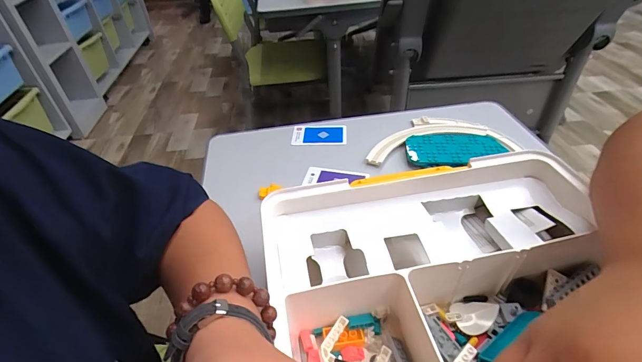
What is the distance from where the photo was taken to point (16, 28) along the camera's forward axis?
4.727 ft

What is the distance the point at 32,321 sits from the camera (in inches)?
6.80

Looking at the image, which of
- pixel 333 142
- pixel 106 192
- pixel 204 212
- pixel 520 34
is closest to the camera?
pixel 106 192

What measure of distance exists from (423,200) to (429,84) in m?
0.95

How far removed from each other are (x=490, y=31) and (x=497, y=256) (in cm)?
100.6

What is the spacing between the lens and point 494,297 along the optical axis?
312 mm

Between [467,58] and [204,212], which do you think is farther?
[467,58]

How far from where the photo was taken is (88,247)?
22.3 cm

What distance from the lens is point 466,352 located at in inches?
10.08

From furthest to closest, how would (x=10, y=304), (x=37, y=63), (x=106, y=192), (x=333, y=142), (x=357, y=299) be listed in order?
(x=37, y=63) → (x=333, y=142) → (x=357, y=299) → (x=106, y=192) → (x=10, y=304)

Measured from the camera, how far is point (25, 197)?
0.20 metres

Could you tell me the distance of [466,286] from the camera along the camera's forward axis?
29.1cm

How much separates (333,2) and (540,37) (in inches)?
26.85

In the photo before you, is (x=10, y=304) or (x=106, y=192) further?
(x=106, y=192)

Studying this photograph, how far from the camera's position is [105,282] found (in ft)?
0.77

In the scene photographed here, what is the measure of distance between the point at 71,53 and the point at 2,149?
81.17 inches

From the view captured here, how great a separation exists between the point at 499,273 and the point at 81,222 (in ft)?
1.03

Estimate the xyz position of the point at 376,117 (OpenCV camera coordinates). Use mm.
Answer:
(93, -105, 580)

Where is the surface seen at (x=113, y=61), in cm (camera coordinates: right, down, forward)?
(-137.3, -78.8, 228.6)

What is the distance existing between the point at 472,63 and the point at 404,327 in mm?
1091

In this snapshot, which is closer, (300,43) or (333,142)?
(333,142)

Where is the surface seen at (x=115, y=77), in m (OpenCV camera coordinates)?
(-1.351, -0.678, 2.280)

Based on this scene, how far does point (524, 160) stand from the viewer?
36.4 centimetres
